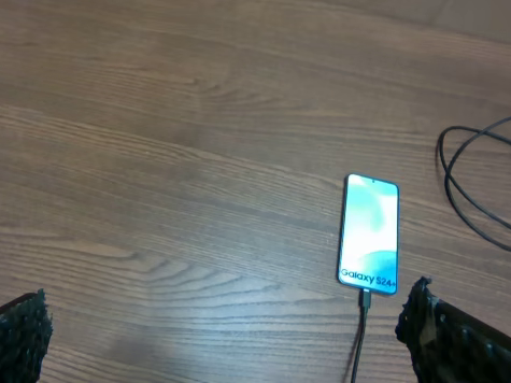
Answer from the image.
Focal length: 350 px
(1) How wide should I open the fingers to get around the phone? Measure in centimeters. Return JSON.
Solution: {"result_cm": 7.8}
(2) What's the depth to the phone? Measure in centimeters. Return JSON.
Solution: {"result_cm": 46.2}
